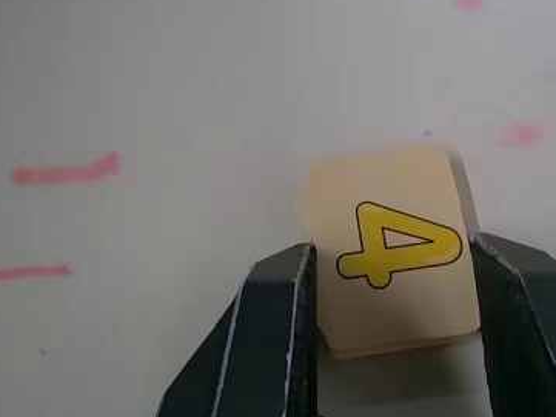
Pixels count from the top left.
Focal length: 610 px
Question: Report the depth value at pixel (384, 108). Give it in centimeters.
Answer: Close to 11.7cm.

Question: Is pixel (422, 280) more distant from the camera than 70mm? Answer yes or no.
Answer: Yes

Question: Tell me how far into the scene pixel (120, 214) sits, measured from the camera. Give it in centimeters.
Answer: Looks like 11.3cm.

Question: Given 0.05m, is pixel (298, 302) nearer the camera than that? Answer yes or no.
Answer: No

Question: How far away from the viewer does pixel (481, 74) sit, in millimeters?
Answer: 118mm from the camera.

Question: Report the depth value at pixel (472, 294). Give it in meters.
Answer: 0.096m or so.

